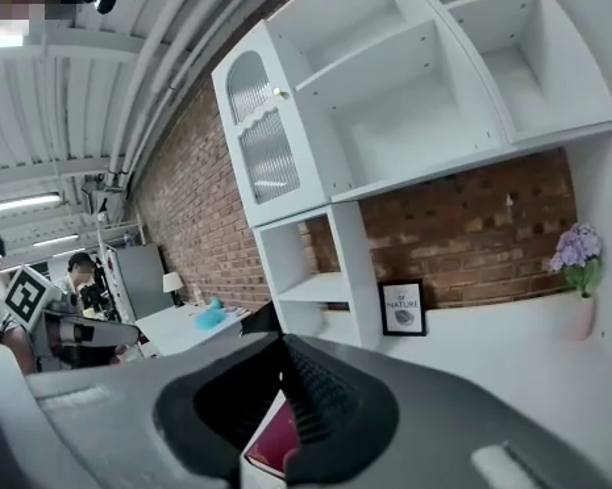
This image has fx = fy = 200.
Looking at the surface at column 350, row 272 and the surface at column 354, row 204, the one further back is the surface at column 354, row 204.
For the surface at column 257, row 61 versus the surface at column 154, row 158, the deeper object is the surface at column 154, row 158.
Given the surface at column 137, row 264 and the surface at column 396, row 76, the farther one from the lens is the surface at column 137, row 264.
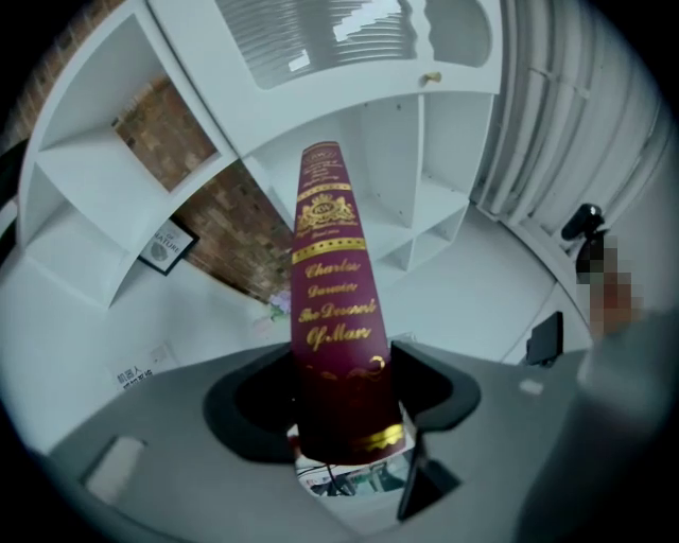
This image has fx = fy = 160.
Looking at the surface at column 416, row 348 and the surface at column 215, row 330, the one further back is the surface at column 215, row 330.
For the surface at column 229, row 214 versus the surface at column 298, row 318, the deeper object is the surface at column 229, row 214.
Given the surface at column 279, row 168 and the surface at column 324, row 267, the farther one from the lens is the surface at column 279, row 168.
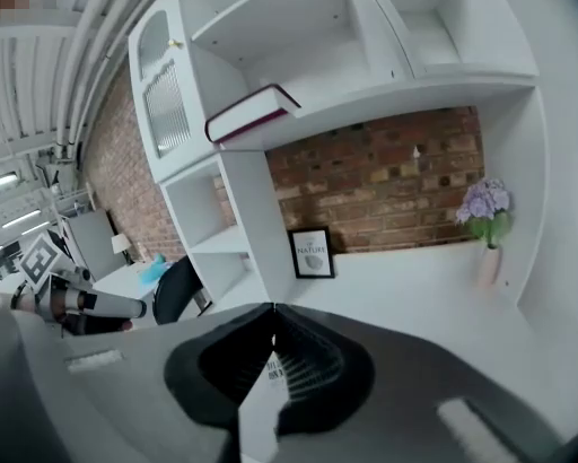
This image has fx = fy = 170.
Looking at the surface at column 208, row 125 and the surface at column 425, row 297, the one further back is the surface at column 425, row 297.
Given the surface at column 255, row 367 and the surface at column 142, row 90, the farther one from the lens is the surface at column 142, row 90.
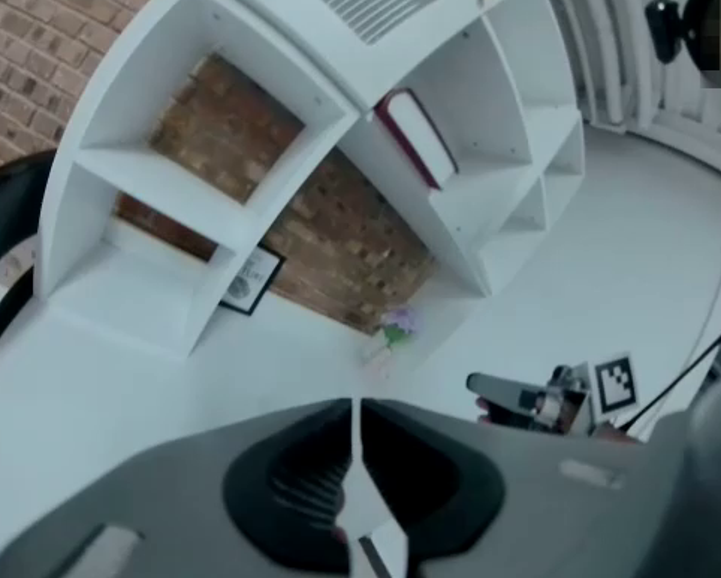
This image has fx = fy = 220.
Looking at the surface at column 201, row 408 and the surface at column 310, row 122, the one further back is the surface at column 310, row 122.
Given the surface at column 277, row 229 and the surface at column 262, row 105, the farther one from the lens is the surface at column 277, row 229.
